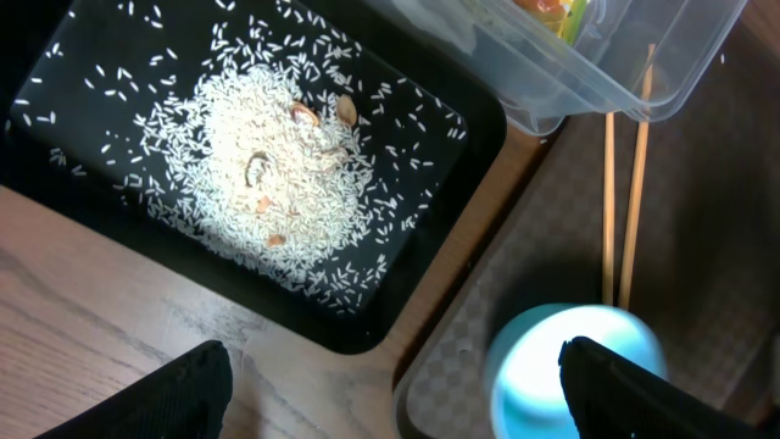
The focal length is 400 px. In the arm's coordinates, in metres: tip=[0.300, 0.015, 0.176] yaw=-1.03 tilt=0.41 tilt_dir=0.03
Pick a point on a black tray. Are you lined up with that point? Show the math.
Black tray: pixel (74, 195)
Going straight down, the gripper lands at: (337, 242)
Error right in the picture: about -0.158 m
Error up in the picture: about 0.033 m
Picture right, in the arm's axes = (cos(yaw), sin(yaw)) = (cos(-1.03), sin(-1.03)) = (0.515, -0.857)
Picture up, in the arm's axes = (-sin(yaw), cos(yaw)) = (0.857, 0.515)
Move = error right * picture right + error up * picture up = -0.158 * (0.515, -0.857) + 0.033 * (0.857, 0.515) = (-0.053, 0.152) m
Goal = tip + move = (0.300, 0.015) + (-0.053, 0.152) = (0.247, 0.167) m
Distance to move = sqrt((-0.053)^2 + 0.152^2) = 0.161 m
Lined up (within 0.02 m)? 0.161 >= 0.02, so no
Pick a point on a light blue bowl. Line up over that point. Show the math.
Light blue bowl: pixel (529, 409)
Going straight down, the gripper lands at: (337, 242)
Error right in the picture: about 0.145 m
Error up in the picture: about -0.133 m
Picture right, in the arm's axes = (cos(yaw), sin(yaw)) = (cos(-1.03), sin(-1.03)) = (0.515, -0.857)
Picture up, in the arm's axes = (-sin(yaw), cos(yaw)) = (0.857, 0.515)
Move = error right * picture right + error up * picture up = 0.145 * (0.515, -0.857) + (-0.133) * (0.857, 0.515) = (-0.039, -0.193) m
Goal = tip + move = (0.300, 0.015) + (-0.039, -0.193) = (0.261, -0.178) m
Distance to move = sqrt((-0.039)^2 + (-0.193)^2) = 0.197 m
Lined up before moving (within 0.02 m)? 0.197 >= 0.02, so no
